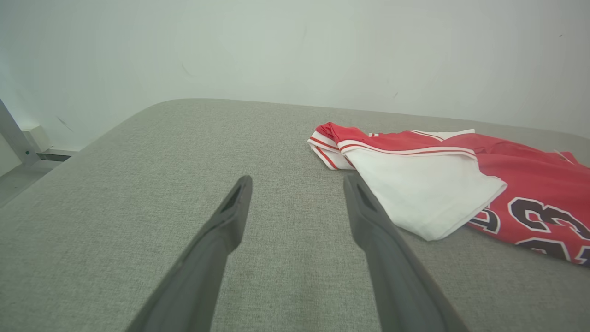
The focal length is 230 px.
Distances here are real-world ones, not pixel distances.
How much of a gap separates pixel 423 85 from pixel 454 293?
1.978ft

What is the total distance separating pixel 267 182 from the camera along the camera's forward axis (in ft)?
0.842

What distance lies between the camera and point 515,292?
7.18 inches

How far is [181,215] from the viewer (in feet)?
0.720

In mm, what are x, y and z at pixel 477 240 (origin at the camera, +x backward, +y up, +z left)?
(-215, -65, -180)

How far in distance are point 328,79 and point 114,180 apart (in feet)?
1.807

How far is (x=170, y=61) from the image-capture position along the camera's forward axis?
611 mm

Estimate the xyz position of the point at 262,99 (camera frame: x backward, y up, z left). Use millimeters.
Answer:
(-662, 223, 98)

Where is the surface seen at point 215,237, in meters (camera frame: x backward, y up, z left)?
(-0.077, -0.022, 0.028)

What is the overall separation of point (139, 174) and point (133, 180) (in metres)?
0.011

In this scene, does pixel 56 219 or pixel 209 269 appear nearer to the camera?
pixel 209 269

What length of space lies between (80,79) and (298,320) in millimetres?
901

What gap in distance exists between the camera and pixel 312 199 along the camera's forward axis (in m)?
0.241

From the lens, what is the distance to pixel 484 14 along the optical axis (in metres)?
0.511

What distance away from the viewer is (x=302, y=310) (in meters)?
0.167

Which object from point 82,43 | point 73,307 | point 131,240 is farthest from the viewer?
point 82,43

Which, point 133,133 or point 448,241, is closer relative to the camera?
point 448,241

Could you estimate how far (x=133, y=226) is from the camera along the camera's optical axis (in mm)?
208

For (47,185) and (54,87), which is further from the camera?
(54,87)

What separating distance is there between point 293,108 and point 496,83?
59.4cm

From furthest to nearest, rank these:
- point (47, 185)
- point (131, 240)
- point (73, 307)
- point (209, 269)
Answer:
point (47, 185) > point (131, 240) > point (73, 307) > point (209, 269)

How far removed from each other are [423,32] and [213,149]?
59.0cm

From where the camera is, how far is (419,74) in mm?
601
